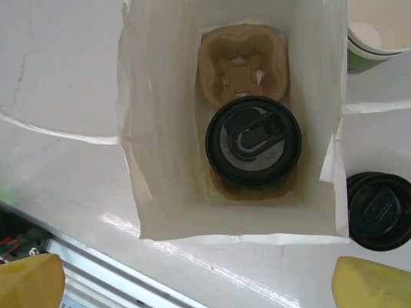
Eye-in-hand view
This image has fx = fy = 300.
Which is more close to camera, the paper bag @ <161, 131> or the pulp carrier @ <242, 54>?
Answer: the paper bag
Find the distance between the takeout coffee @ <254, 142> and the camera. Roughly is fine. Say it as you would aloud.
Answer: eleven inches
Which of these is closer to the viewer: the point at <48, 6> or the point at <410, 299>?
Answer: the point at <410, 299>
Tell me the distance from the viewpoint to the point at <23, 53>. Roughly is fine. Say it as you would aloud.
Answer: nineteen inches
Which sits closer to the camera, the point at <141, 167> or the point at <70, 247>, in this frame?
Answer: the point at <141, 167>
